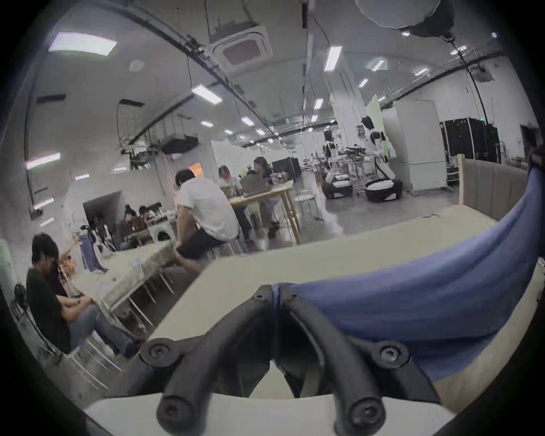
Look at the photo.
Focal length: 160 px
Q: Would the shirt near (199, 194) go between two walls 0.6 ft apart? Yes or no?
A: No
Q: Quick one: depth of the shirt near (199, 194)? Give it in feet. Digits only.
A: 4.3
